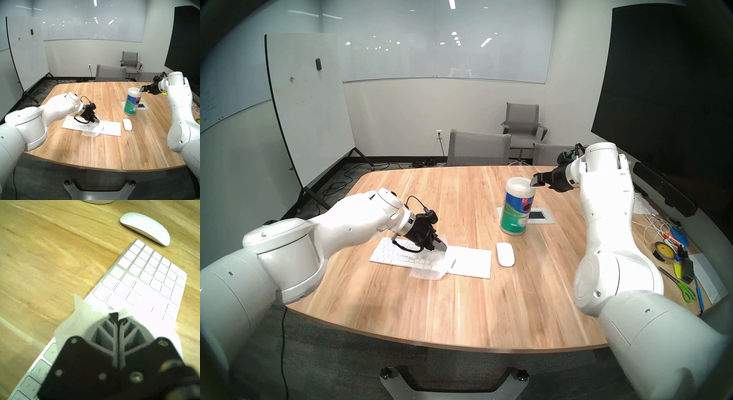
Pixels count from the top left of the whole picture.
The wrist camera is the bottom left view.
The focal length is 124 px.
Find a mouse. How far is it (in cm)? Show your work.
Position in the image: (146, 227)
Edge pixels: (124, 214), (170, 238)
Apparent size = sqrt((170 - 124)**2 + (238 - 214)**2) = 52 px
Actual size ~ 10.8 cm
Depth = focal length * actual size / apparent size = 124 * 10.8 / 52 = 25.8 cm
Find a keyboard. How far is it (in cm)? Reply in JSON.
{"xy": [147, 278], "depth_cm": 18.4}
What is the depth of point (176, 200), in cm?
43.1
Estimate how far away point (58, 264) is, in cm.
16.3
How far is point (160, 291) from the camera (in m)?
0.180
